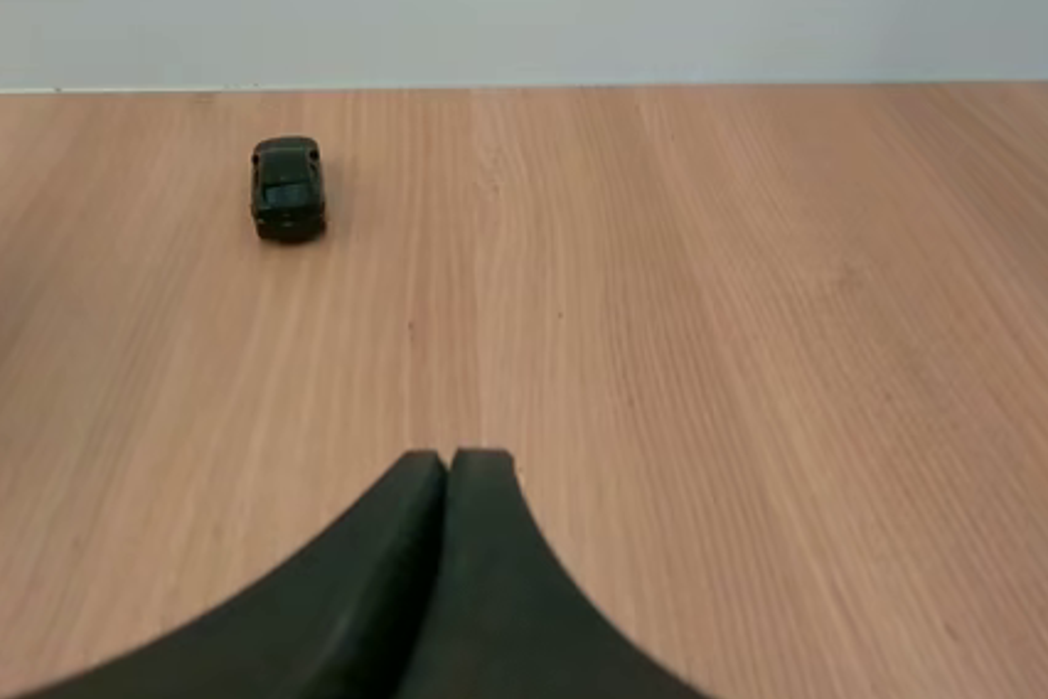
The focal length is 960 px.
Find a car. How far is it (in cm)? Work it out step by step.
Position in the image: (286, 166)
Edge pixels: (252, 189), (323, 189)
Apparent span = 323 − 252 = 71 px
Actual span ≈ 2.7 cm
Depth = focal length × actual span / apparent span = 960 × 2.7 / 71 = 36.5 cm
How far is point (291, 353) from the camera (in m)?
0.321
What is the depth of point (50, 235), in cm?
37.1
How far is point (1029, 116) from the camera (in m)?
0.487
